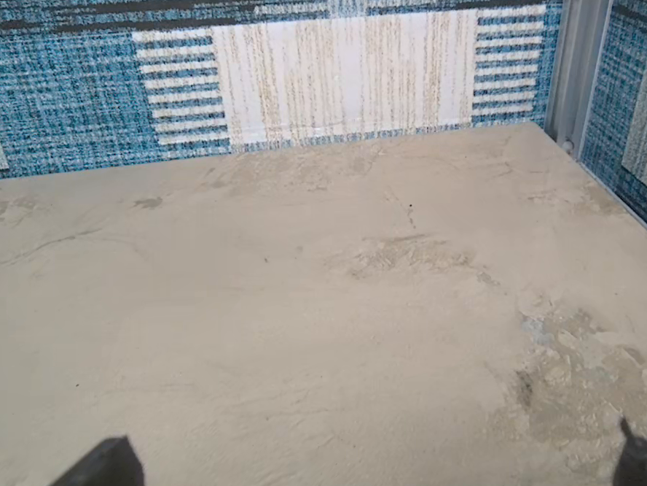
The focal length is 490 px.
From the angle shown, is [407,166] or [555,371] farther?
[407,166]

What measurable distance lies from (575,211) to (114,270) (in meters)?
0.34

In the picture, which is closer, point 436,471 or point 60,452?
point 436,471

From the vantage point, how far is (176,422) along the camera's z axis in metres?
0.26

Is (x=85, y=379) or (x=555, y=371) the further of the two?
(x=85, y=379)

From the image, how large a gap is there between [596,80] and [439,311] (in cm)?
31.3

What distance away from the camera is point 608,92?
0.43 meters

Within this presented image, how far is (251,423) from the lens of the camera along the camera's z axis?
0.26 metres

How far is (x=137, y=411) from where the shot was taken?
268 millimetres

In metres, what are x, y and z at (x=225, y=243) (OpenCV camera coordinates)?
(-0.069, -0.002, 0.368)

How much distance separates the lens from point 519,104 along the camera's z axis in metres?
0.50

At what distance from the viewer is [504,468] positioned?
0.733ft

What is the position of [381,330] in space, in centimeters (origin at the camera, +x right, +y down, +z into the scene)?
(3.5, 4.7, 29.1)

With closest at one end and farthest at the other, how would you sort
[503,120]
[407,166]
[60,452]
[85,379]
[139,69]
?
[60,452], [85,379], [407,166], [139,69], [503,120]

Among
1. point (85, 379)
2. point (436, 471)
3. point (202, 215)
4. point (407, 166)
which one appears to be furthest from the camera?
point (407, 166)

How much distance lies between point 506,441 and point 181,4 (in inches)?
16.19

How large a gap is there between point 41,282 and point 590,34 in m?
0.49

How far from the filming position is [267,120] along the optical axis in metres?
0.50

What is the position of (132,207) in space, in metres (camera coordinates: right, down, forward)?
(-0.151, -0.029, 0.415)

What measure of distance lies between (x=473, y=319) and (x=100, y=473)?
235 millimetres

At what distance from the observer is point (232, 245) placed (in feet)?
1.20

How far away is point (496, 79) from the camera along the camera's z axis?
48.4cm

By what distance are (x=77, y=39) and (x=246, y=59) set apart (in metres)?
0.15
